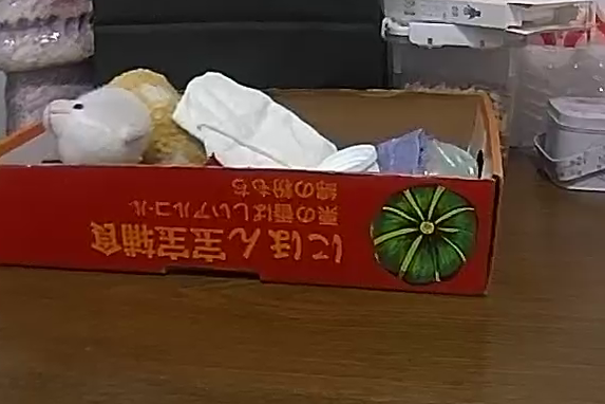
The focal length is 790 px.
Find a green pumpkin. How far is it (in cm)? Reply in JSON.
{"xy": [422, 232], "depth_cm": 42.5}
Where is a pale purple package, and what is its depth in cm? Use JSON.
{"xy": [420, 152], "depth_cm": 49.2}
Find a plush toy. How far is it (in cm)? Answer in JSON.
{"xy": [114, 131], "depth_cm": 45.1}
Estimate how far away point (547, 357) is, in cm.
37.5
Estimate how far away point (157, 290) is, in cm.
46.0
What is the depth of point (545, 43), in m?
0.638
